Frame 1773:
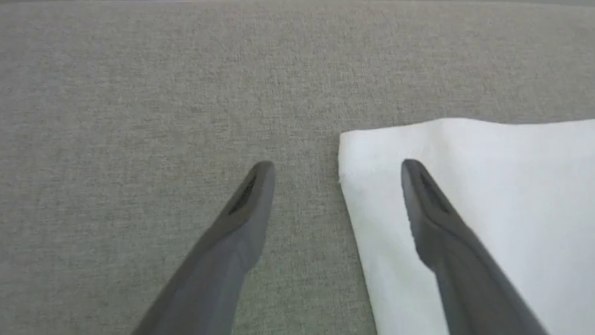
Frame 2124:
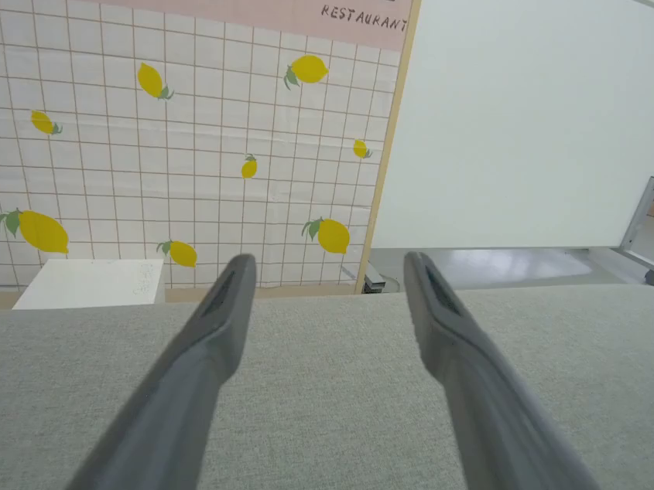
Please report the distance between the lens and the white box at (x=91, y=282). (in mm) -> approximately 703 millimetres
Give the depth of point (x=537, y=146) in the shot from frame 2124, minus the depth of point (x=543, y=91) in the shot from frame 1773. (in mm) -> 1008 millimetres
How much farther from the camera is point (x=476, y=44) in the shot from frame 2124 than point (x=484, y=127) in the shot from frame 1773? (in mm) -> 819 millimetres
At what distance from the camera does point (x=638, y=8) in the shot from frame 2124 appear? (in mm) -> approximately 1067 millimetres
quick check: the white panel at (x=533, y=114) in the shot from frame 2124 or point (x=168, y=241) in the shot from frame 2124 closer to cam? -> point (x=168, y=241) in the shot from frame 2124
